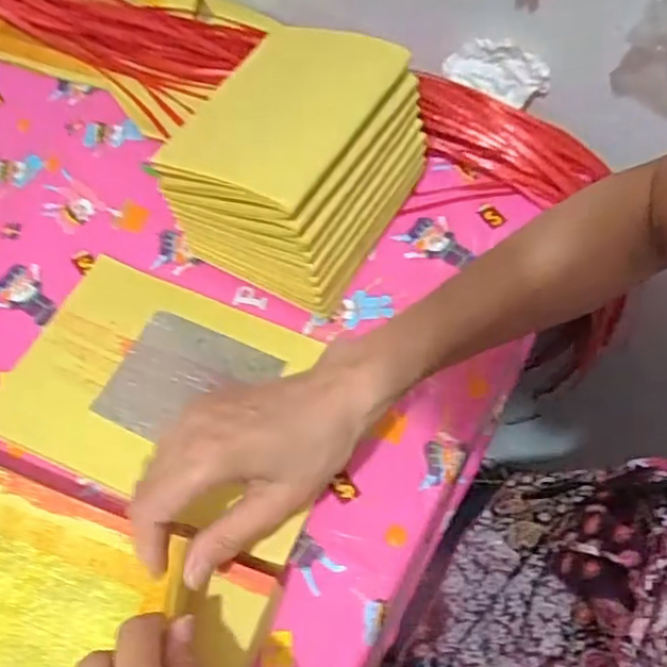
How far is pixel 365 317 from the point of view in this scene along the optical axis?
1.652 feet

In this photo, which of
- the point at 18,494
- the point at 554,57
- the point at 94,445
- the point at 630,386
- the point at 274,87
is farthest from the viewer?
the point at 630,386

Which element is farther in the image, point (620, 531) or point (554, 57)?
point (554, 57)

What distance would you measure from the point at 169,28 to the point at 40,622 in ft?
1.652

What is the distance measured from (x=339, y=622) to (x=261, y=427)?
14.9 cm

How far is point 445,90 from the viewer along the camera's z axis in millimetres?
580

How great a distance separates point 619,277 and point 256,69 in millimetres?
277

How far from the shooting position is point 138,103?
2.006 feet

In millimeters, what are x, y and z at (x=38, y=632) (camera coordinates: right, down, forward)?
(-161, 163, 352)

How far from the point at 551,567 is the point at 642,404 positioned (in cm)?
41.5

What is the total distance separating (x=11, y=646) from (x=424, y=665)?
352 millimetres

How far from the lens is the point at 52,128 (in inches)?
23.71

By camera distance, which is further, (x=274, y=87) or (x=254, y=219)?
(x=274, y=87)

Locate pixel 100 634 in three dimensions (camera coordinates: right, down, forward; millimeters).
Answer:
(-126, 163, 351)

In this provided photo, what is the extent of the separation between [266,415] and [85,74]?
0.445 meters

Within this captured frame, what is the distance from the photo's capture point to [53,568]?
0.370 m

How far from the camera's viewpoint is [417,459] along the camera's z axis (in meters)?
0.449

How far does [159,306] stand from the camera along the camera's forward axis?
499mm

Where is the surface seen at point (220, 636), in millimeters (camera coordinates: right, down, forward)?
(-64, 171, 369)

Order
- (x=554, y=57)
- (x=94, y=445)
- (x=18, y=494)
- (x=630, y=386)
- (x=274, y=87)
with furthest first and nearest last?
(x=630, y=386), (x=554, y=57), (x=274, y=87), (x=94, y=445), (x=18, y=494)

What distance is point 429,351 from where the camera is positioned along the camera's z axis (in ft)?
1.187

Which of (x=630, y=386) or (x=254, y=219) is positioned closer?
(x=254, y=219)

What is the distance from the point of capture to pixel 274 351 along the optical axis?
479 millimetres
